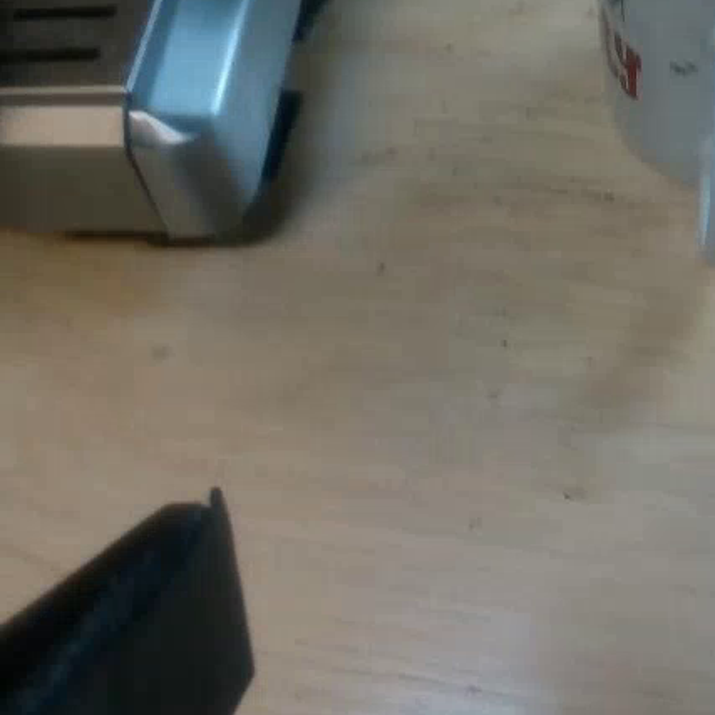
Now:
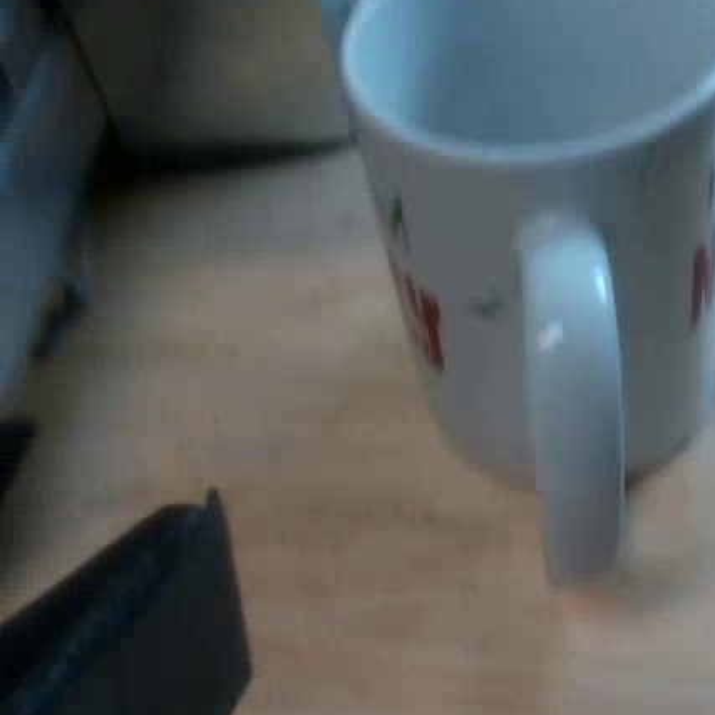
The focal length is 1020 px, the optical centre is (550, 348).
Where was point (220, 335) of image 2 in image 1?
[439, 41]
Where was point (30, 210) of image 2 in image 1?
out of view
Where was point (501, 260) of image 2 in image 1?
[696, 43]
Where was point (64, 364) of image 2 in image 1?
[317, 57]
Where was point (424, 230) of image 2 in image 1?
[637, 12]
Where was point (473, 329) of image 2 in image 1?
[664, 85]
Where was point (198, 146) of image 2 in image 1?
out of view
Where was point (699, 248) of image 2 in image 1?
out of view
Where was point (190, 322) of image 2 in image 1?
[414, 25]
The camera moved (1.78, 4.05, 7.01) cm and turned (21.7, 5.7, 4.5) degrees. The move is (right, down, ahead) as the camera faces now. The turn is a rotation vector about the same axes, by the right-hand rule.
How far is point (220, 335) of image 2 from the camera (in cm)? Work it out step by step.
Same point in image 1: (439, 41)
Lens distortion: small
Without the rotation = (439, 41) rotated by (-21.7, -5.7, -4.5) degrees = (332, 448)
Shift in y = 448 − 335 = 113 px
Pixels from centre = 448 − 348 = 100 px
Depth = (focal length × move down − pixels from centre × move ahead) / shift = (1020 × 4.05 − 100 × 7.01) / 113 = (4131 − 701) / 113 = 3430 / 113 = 30.4 cm
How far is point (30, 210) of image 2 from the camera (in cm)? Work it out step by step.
Same point in image 1: out of view, so can't triangulate
Estimated depth ≈ 28.6 cm
